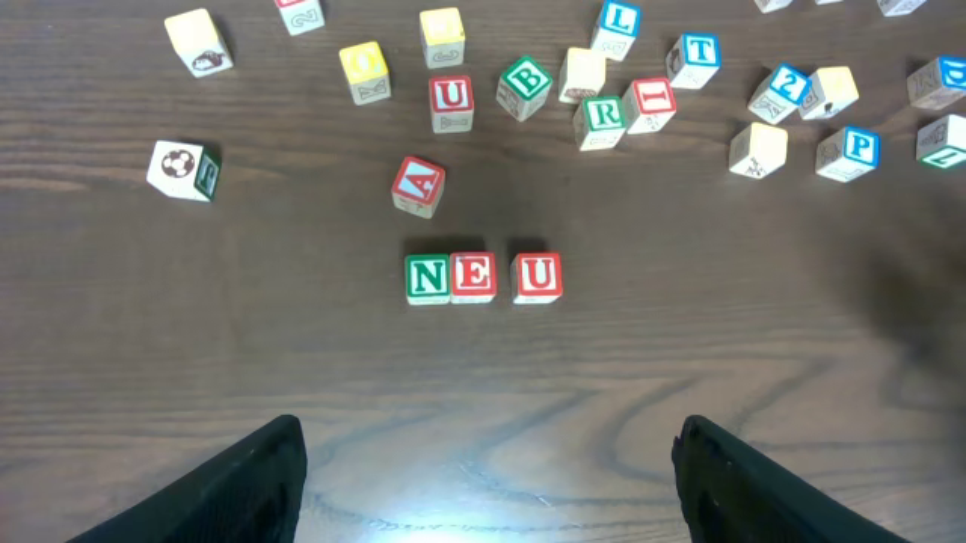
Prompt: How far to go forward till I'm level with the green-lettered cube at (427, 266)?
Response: Looks like 0.226 meters.

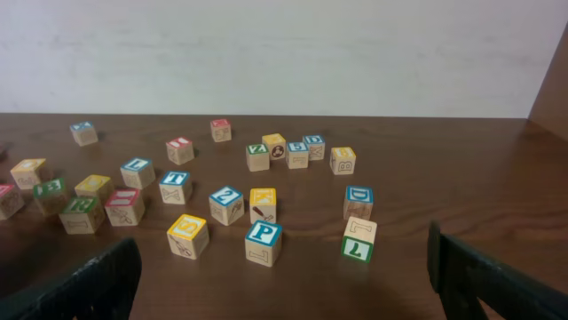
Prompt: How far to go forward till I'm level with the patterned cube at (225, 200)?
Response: Looks like 0.211 meters.

